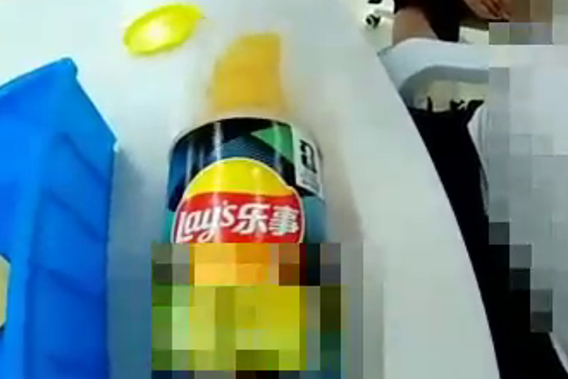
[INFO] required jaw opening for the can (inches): 2.1
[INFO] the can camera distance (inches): 4.6
